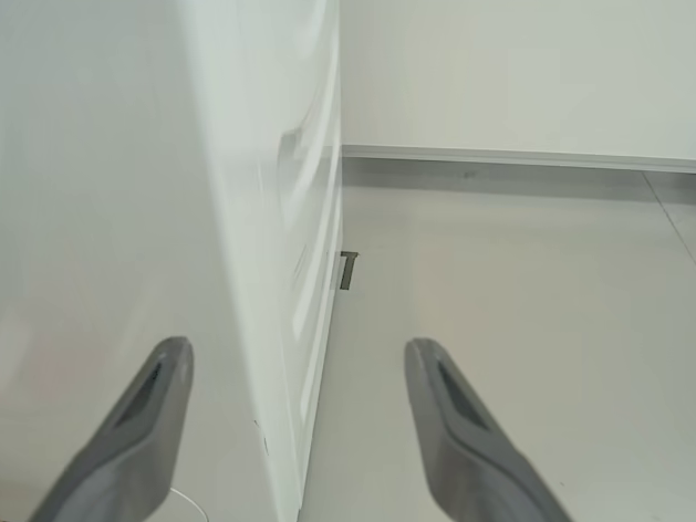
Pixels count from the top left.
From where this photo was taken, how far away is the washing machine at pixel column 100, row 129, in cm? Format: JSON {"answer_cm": 17.4}
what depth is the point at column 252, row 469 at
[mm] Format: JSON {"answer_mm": 298}
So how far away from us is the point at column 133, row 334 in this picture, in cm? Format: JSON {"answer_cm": 23.4}
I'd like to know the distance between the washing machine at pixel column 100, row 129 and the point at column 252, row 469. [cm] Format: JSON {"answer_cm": 20.6}
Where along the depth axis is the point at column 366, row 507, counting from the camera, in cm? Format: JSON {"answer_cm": 43.7}
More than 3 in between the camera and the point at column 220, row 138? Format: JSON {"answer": true}
